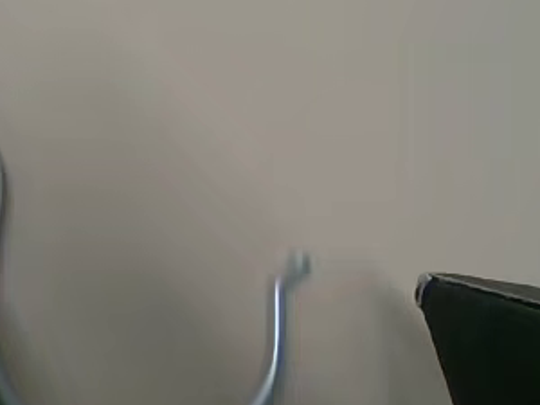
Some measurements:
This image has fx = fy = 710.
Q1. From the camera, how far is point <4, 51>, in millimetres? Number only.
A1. 112

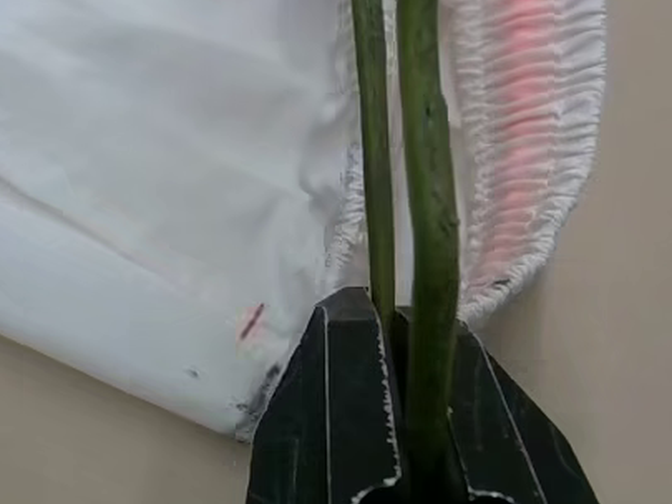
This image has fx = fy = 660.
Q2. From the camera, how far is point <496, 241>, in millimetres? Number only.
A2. 112

